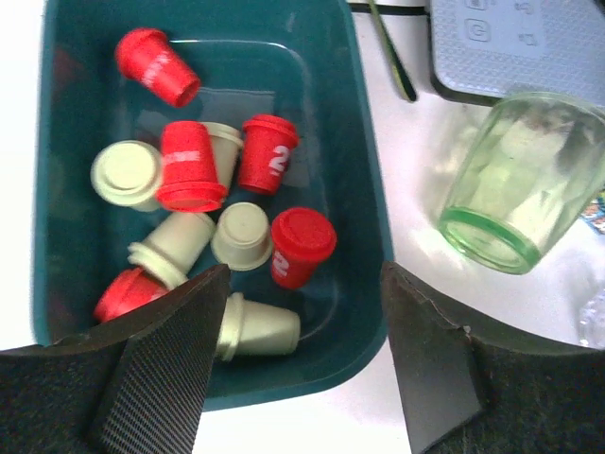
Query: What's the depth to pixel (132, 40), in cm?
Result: I'd estimate 21.8 centimeters.
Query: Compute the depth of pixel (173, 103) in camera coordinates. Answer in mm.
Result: Looks like 235 millimeters.
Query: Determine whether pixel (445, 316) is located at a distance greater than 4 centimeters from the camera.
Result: Yep.
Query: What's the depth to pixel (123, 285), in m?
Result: Looks like 0.188 meters.
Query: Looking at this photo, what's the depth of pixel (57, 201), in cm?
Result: It's roughly 17.1 centimeters from the lens.
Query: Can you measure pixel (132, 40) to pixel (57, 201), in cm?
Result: That's roughly 11.1 centimeters.
